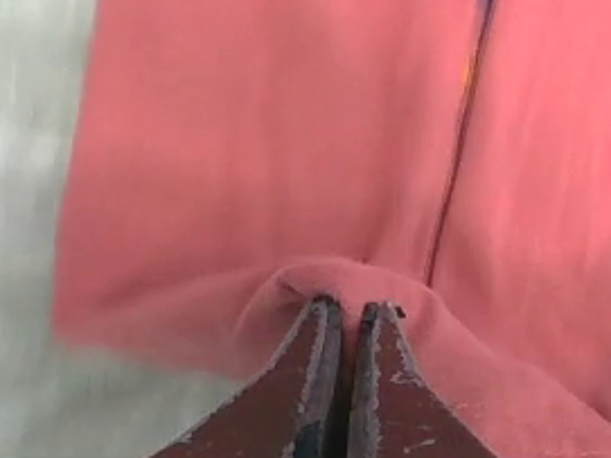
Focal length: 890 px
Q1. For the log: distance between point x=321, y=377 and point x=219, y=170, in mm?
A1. 156 mm

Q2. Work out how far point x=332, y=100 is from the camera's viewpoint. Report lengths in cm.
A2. 26.7 cm

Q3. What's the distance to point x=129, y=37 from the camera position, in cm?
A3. 24.2 cm

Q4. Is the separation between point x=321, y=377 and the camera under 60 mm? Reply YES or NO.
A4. NO

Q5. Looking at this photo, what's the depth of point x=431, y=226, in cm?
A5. 28.8 cm

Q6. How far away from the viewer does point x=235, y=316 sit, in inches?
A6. 9.8 in

